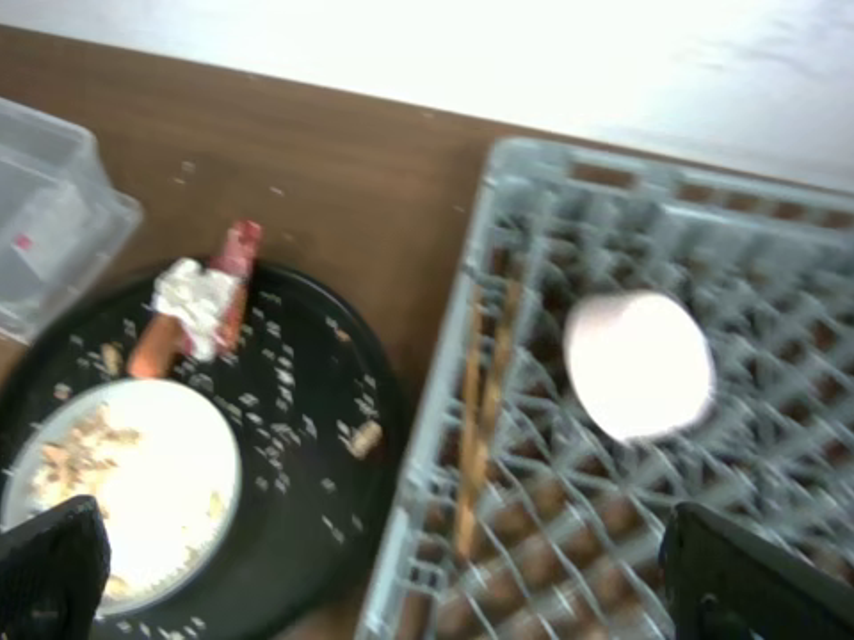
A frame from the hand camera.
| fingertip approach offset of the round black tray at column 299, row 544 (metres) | 0.264 |
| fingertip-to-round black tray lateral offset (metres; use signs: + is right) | -0.061 |
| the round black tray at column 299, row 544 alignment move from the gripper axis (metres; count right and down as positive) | [-0.061, 0.278] |
